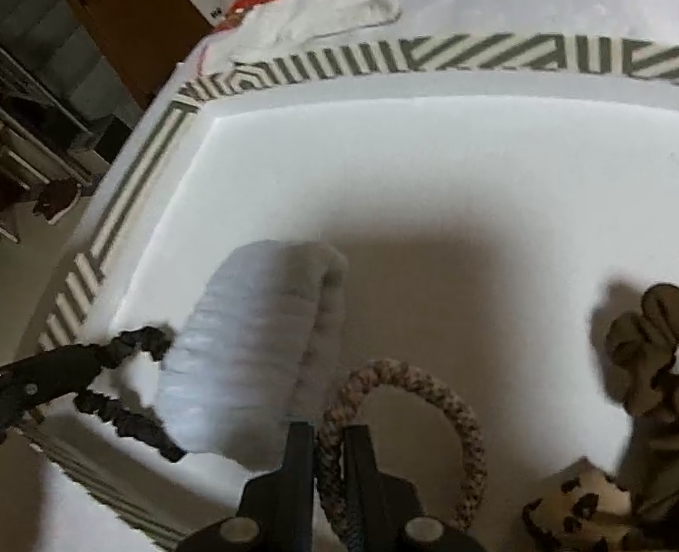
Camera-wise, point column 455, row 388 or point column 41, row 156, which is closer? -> point column 455, row 388
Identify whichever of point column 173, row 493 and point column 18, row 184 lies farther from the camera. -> point column 18, row 184
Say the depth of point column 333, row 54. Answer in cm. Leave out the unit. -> 22.0
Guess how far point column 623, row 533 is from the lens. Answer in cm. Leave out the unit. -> 9.4
